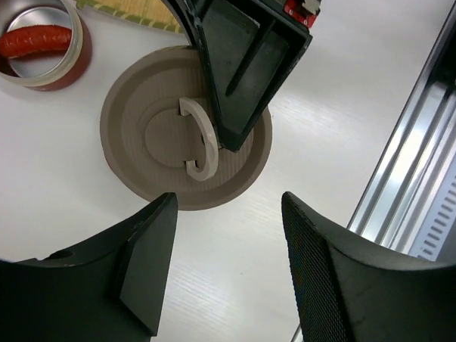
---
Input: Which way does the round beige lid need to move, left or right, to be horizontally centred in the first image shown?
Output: right
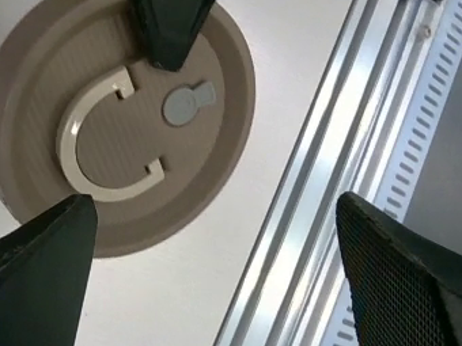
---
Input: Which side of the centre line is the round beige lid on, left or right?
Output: left
